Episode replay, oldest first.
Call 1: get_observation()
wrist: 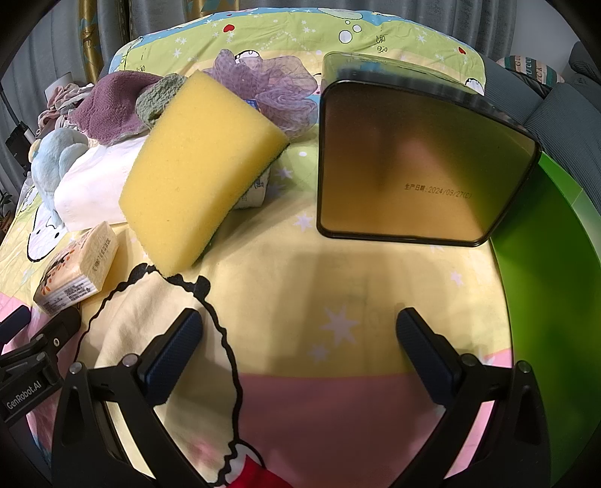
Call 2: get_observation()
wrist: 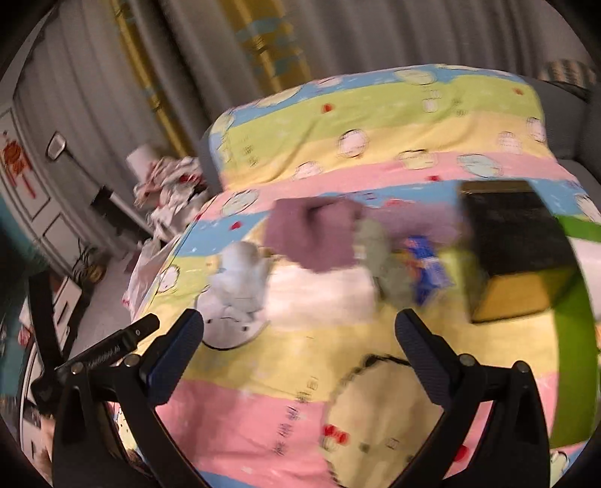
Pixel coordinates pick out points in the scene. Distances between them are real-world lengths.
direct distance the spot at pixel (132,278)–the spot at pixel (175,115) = 769 mm
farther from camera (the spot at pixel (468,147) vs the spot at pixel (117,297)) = the spot at pixel (117,297)
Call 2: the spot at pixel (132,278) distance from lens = 624 mm
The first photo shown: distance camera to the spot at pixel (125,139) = 129 mm
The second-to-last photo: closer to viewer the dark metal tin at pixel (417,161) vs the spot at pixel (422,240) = the dark metal tin at pixel (417,161)
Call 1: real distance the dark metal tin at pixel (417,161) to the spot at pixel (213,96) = 96 mm
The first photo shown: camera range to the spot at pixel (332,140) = 88 mm
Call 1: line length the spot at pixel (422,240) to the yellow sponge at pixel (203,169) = 129 mm
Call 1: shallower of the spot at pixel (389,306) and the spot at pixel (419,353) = the spot at pixel (419,353)
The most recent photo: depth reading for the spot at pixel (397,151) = 471 mm
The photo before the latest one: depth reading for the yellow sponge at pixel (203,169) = 87 mm
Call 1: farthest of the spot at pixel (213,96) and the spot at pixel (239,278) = the spot at pixel (239,278)
